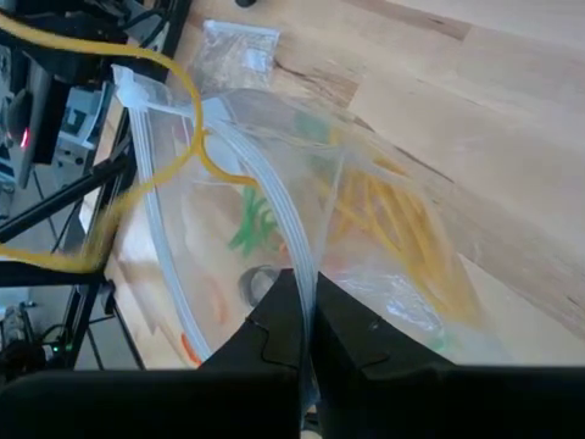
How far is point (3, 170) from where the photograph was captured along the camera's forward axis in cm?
304.1

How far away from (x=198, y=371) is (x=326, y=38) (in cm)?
37.2

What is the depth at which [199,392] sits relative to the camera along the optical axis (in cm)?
3.5

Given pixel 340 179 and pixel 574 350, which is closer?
pixel 574 350

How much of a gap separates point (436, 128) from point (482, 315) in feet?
0.422

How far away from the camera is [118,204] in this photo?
65.3 centimetres

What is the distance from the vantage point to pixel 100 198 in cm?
68.1

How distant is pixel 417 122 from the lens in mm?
294

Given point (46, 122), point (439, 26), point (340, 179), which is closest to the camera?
point (439, 26)

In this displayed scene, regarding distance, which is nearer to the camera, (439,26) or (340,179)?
(439,26)

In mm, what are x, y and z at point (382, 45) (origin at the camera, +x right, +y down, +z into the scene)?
(71, -138, 319)

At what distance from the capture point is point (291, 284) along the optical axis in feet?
0.304

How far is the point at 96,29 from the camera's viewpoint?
48.1cm

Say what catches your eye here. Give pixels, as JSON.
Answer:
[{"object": "carried yellow rubber band", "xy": [199, 122]}]

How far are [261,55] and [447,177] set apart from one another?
9.76 inches

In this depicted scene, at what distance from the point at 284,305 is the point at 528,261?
0.700 feet

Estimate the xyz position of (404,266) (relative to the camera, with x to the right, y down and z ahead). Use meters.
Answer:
(0.080, 0.034, 0.291)

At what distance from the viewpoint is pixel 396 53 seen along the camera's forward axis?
0.310m
